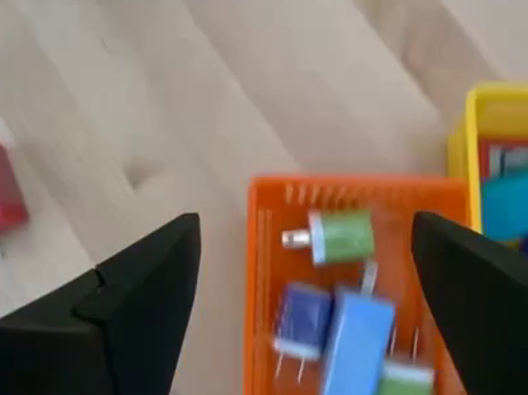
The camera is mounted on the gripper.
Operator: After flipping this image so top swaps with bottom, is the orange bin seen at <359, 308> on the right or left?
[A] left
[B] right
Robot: B
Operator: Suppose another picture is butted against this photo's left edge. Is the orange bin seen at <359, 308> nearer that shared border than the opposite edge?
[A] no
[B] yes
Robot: A
